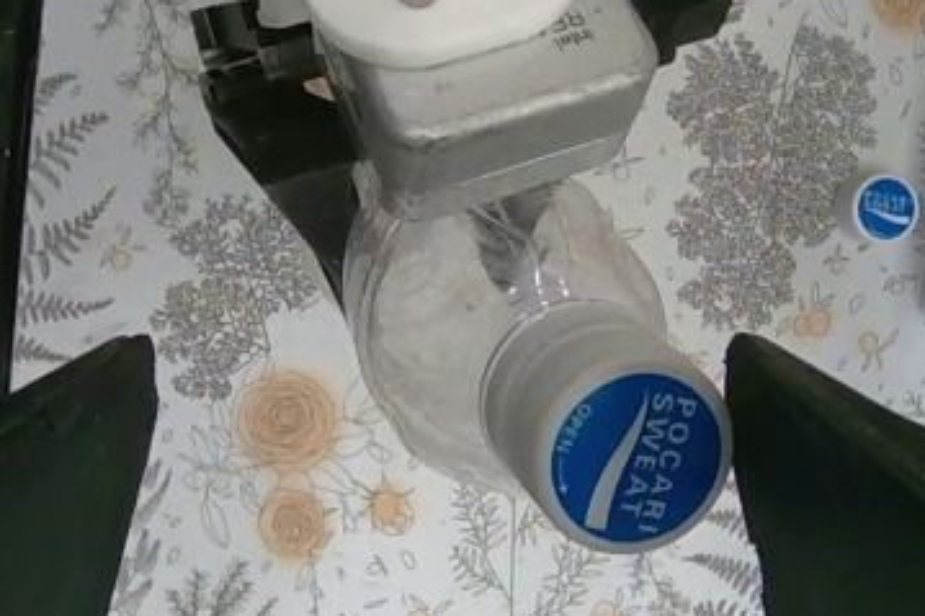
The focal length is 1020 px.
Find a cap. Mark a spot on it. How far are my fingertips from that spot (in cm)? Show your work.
Where the fingertips would meet: at (437, 361), depth ~ 14.9 cm
Cap: at (609, 426), depth ~ 13.7 cm
Forward = object depth - fingertip depth = 13.7 - 14.9 = -1.2 cm
Right of the fingertips ~ 2.3 cm
Down from the fingertips ~ 0.7 cm
Straight-line distance = sqrt(forward**2 + right**2 + down**2) = sqrt((-1.2)**2 + 2.3**2 + 0.7**2) = 2.7 cm
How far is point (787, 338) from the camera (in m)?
0.421
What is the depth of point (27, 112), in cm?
39.4
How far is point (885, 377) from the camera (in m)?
0.426
